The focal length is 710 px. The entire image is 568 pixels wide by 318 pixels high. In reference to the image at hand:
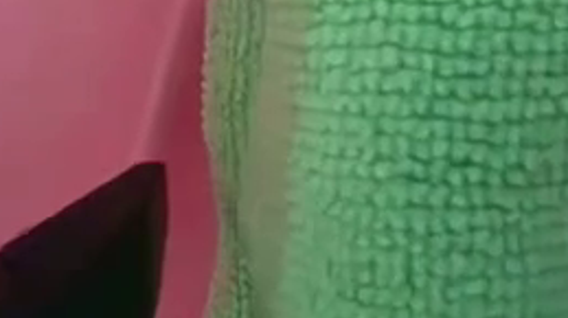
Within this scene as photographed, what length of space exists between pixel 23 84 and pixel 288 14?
0.07 m

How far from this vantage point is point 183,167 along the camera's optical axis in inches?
4.89

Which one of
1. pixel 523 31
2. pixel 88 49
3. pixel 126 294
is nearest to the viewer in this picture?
pixel 523 31

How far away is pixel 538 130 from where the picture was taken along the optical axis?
64 mm

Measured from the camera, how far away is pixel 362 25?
0.205 ft

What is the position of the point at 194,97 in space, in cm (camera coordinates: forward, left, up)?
(12.1, 1.5, 1.1)

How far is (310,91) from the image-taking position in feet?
0.22

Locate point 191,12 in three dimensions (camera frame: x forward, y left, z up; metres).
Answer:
(0.117, 0.015, 0.025)

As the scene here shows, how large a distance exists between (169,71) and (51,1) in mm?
24

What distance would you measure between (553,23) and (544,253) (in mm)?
21

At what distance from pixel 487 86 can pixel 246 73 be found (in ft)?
0.11

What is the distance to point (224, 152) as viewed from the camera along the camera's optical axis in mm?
94

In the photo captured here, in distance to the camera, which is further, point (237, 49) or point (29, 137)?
point (29, 137)

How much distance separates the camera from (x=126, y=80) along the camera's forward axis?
122mm

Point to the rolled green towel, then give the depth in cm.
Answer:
[472, 49], 6.1 cm

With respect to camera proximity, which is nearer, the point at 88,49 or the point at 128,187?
the point at 128,187

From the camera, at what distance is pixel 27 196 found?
0.13 metres

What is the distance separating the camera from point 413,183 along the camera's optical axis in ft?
0.21
